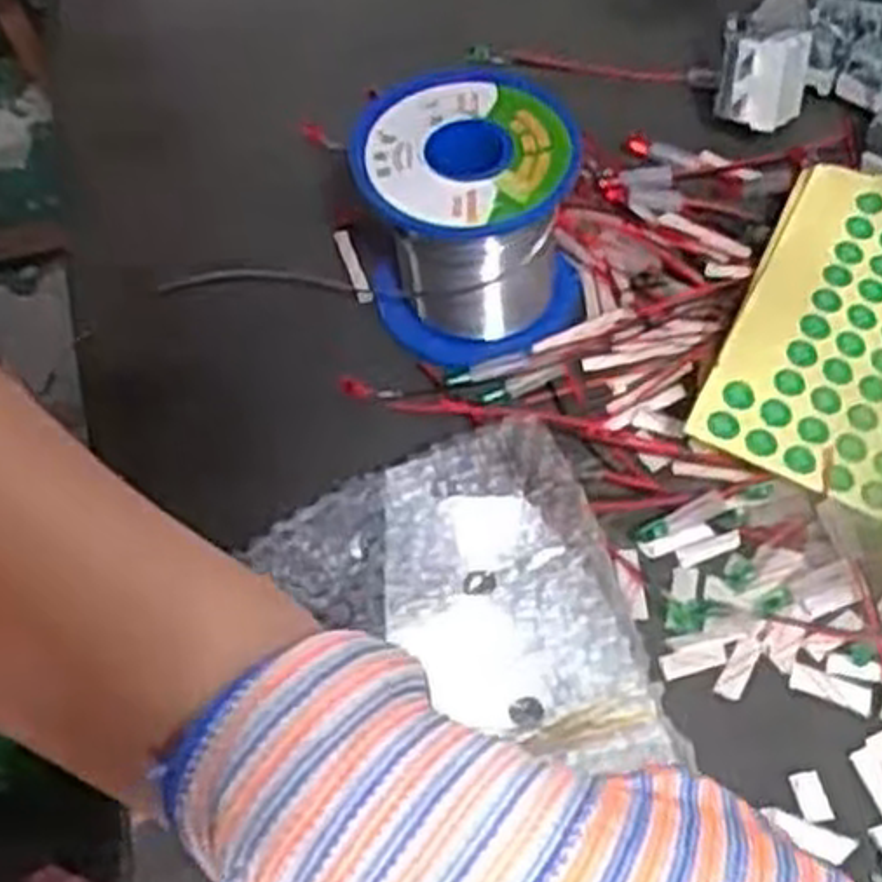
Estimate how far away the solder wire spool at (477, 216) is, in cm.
38.5
